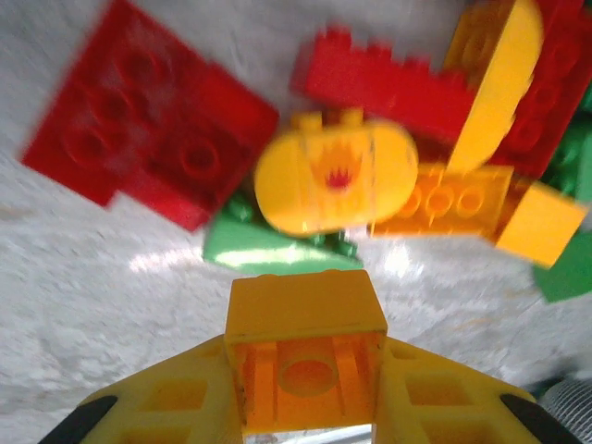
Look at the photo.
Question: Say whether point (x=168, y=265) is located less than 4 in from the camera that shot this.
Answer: No

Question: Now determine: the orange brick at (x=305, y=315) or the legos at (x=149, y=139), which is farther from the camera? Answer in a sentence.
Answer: Out of the orange brick at (x=305, y=315) and the legos at (x=149, y=139), the one further from the camera is the legos.

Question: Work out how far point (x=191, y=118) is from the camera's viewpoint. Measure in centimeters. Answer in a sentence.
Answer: The estimated depth of point (x=191, y=118) from the camera is 12.7 cm.

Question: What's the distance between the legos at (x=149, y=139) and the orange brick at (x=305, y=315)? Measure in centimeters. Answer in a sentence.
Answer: Taking depth into account, the legos at (x=149, y=139) and the orange brick at (x=305, y=315) are 9.0 cm apart.

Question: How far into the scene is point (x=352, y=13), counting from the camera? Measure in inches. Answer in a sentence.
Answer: In camera coordinates, point (x=352, y=13) has a depth of 5.7 in.

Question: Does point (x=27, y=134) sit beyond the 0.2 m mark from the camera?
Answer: No

